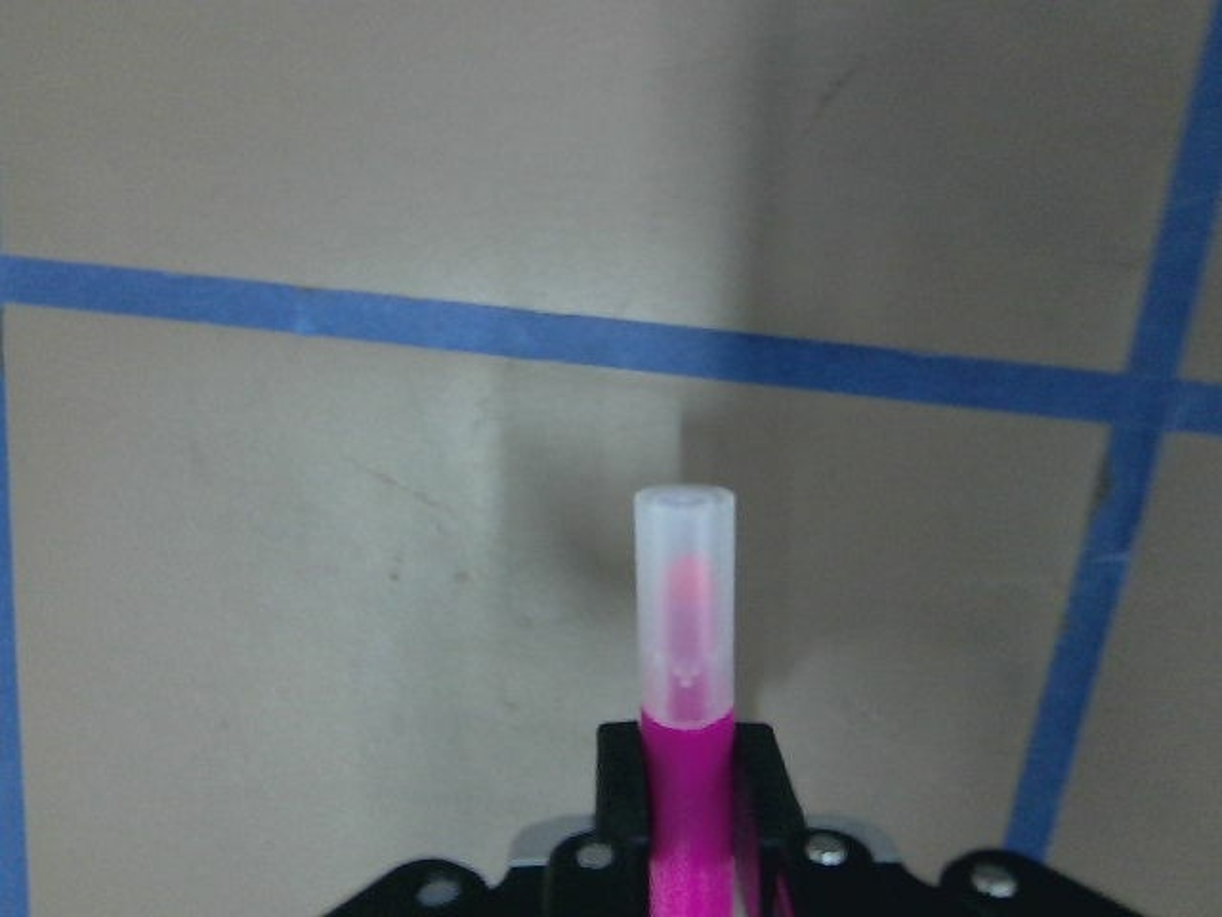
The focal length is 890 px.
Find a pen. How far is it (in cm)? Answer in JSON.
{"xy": [684, 520], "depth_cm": 13.0}
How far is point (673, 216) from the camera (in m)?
0.173
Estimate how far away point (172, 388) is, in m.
0.188
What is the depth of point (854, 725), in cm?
19.3
